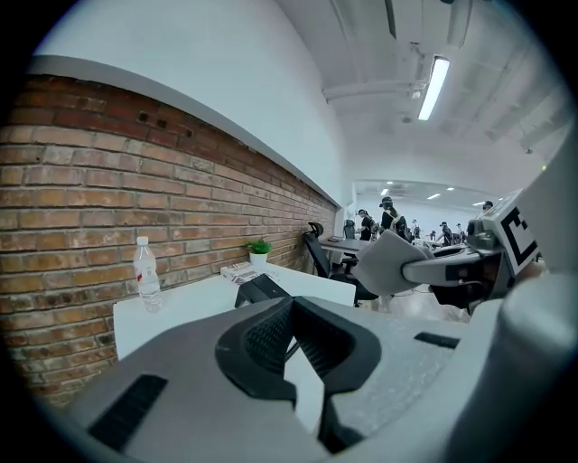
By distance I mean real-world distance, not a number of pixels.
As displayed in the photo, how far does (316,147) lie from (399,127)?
2.50m

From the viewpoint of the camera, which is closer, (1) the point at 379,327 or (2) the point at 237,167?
(1) the point at 379,327

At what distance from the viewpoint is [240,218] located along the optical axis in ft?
2.39

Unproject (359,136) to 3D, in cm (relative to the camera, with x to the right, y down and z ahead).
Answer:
(158.1, -215.4, 254.3)

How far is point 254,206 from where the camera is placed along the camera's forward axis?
814 millimetres

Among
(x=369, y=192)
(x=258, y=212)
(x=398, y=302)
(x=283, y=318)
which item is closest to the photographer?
(x=283, y=318)

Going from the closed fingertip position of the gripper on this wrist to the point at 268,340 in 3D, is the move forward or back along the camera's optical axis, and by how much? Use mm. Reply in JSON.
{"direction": "back", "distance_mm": 43}

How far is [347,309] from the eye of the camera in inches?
3.02

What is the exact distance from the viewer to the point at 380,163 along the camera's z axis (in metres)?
2.51

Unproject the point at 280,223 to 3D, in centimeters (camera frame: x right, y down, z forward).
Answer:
(-7.9, -5.5, 108.7)

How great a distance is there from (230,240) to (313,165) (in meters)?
1.02

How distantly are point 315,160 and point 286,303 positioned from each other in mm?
1388

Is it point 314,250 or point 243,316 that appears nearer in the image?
point 243,316

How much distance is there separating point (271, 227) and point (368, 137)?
314.5cm

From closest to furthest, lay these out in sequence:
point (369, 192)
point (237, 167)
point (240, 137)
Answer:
point (240, 137)
point (237, 167)
point (369, 192)

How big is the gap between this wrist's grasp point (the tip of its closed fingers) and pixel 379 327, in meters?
0.07

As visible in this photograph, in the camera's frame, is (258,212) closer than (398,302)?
Yes

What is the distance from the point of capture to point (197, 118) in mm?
418

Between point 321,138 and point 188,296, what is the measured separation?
1778mm

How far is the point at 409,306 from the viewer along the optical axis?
163.4 cm

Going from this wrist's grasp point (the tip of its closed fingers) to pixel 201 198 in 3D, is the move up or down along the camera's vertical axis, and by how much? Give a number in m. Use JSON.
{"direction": "up", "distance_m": 0.193}

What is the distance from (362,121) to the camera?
2.15 meters

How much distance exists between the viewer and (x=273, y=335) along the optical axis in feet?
0.24

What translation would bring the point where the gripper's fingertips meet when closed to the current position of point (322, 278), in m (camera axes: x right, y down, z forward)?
(0.167, 0.206, 0.589)

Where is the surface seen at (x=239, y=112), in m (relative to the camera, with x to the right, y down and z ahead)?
(-0.214, -0.500, 0.451)

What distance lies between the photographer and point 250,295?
364 millimetres

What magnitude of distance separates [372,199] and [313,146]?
13.477 feet
